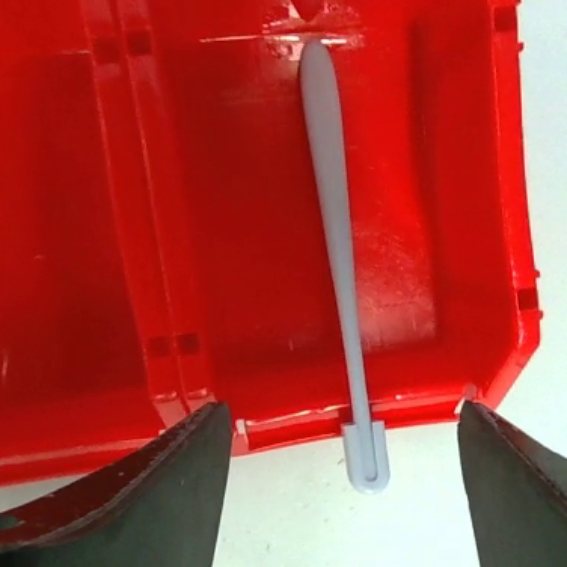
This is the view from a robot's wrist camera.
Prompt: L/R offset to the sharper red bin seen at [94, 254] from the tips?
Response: left 108 mm

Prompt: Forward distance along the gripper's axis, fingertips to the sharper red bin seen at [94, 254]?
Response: 109 mm

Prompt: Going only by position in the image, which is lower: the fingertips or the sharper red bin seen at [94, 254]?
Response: the fingertips

